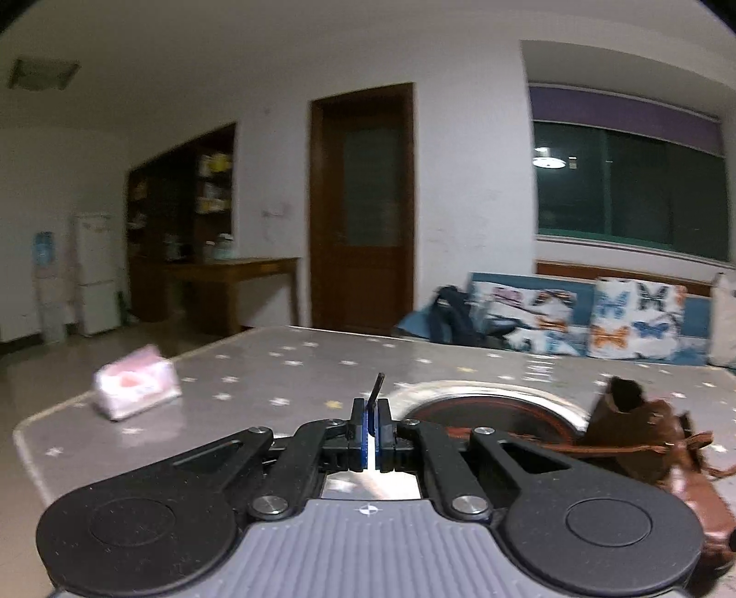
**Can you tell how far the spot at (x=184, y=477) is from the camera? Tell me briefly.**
Relative to the camera, the spot at (x=184, y=477) sits at a depth of 2.5 in.

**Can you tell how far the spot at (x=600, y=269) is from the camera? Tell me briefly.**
Relative to the camera, the spot at (x=600, y=269) sits at a depth of 79.1 in.

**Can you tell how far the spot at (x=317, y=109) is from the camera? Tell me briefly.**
Relative to the camera, the spot at (x=317, y=109) sits at a depth of 88.4 in.

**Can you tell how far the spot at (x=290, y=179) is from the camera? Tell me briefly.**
Relative to the camera, the spot at (x=290, y=179) sits at a depth of 97.7 in.

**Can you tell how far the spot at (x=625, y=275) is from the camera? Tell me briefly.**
Relative to the camera, the spot at (x=625, y=275) sits at a depth of 77.8 in.

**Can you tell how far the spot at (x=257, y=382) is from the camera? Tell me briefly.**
Relative to the camera, the spot at (x=257, y=382) sits at a depth of 20.2 in.

